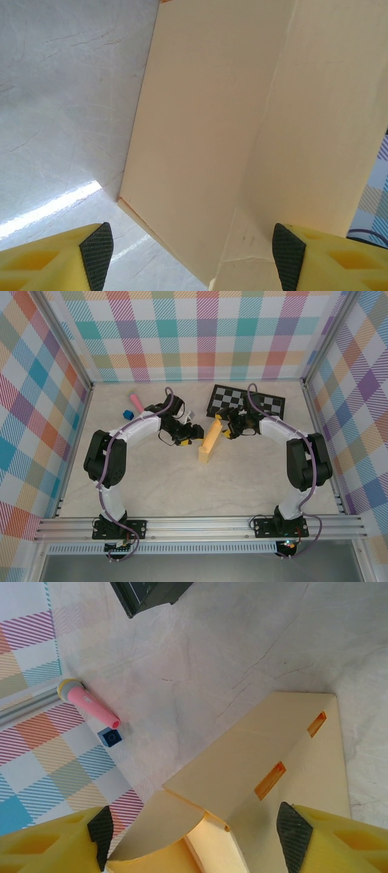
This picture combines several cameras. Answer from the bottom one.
Prompt: Which way is the box at (267, 745) from the fingertips, left or right, and how far, in millimetres? Roughly is fine.
Response: 36 right

Prompt: How far ahead, along the approach direction, is the box at (267, 745) from the gripper fingers, in millimetres? Roughly is fine. Number only.
Response: 34

